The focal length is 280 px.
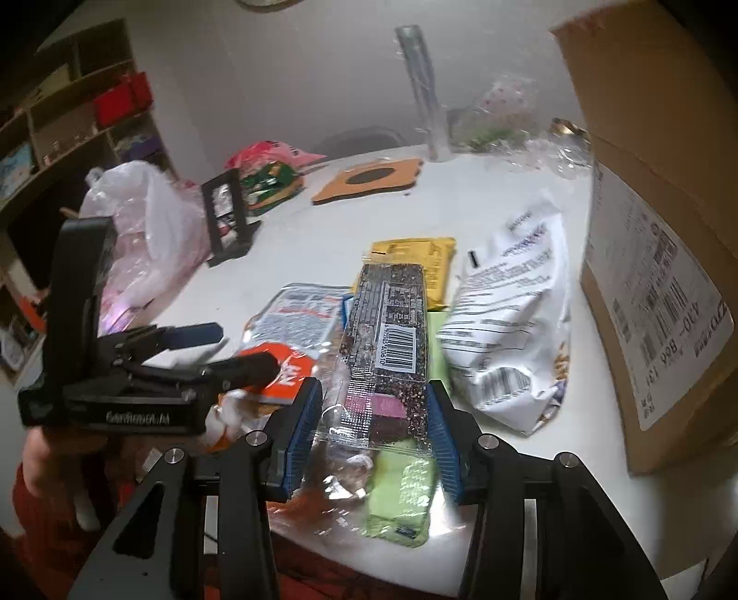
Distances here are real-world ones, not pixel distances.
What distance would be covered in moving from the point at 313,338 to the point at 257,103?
4.789 feet

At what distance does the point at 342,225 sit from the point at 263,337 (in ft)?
0.721

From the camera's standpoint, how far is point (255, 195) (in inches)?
20.29

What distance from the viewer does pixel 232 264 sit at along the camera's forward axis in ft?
1.244

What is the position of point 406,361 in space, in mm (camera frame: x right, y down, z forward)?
(19, 22, 135)

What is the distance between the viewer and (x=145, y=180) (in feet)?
1.032

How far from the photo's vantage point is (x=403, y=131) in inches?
34.04

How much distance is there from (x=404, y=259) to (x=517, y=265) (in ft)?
0.334

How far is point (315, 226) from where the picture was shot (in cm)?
38.8

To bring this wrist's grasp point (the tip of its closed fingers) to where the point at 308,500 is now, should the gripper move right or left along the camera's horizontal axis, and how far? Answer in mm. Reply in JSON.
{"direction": "left", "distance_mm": 31}

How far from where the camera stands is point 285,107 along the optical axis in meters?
1.041

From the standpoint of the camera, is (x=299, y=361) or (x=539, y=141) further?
(x=539, y=141)

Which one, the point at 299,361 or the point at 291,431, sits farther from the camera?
the point at 299,361

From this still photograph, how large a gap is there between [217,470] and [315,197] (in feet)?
1.610

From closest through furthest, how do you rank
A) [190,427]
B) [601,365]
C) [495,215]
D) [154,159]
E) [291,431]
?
[291,431] < [190,427] < [601,365] < [495,215] < [154,159]

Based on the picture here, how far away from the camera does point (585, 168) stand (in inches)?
13.08

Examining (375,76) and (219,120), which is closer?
(375,76)

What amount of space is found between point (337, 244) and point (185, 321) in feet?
0.698

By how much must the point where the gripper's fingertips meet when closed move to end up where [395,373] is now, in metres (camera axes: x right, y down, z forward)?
(0.012, -0.009, 0.002)

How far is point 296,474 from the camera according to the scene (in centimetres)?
7.3

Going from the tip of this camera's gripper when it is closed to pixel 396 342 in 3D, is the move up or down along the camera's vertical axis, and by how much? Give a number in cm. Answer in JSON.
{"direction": "up", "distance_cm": 2.2}

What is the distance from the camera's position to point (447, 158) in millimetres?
491

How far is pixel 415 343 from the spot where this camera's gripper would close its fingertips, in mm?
34

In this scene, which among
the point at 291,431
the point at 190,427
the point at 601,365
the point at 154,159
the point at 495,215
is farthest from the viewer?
the point at 154,159

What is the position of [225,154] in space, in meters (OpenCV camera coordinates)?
(-0.818, -0.920, 1.296)

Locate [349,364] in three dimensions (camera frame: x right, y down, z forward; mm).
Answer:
(-9, 24, 137)

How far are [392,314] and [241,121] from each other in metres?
1.559
